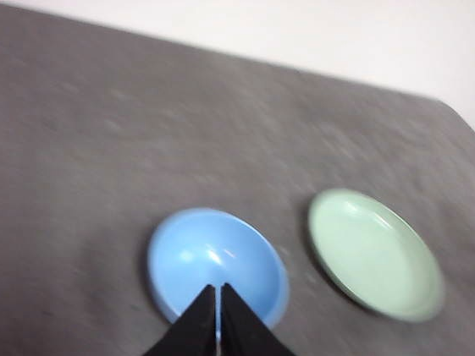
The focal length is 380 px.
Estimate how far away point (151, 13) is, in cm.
66.4
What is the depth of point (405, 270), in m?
0.538
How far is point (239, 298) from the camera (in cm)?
10.9
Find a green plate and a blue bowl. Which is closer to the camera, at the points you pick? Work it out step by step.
Green plate: pixel (375, 254), depth ≈ 53.6 cm
Blue bowl: pixel (217, 266), depth ≈ 40.9 cm
Comparison: 40.9 < 53.6
Closer: blue bowl
